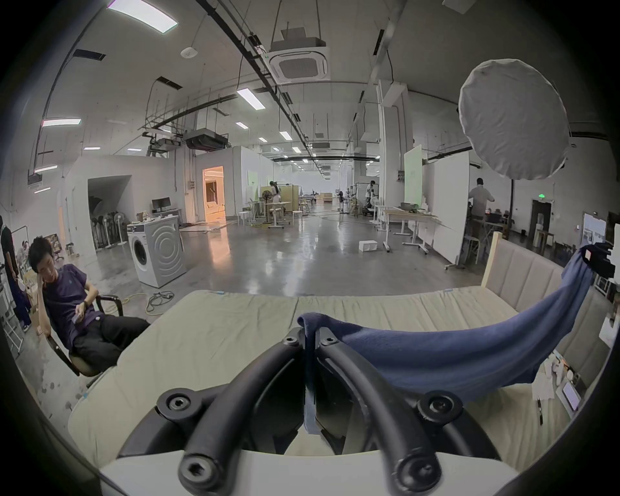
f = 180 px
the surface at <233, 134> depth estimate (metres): 6.04
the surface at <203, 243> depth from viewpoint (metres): 3.90
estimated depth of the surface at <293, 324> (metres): 0.77
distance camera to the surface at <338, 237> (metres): 4.22
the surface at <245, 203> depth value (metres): 6.61
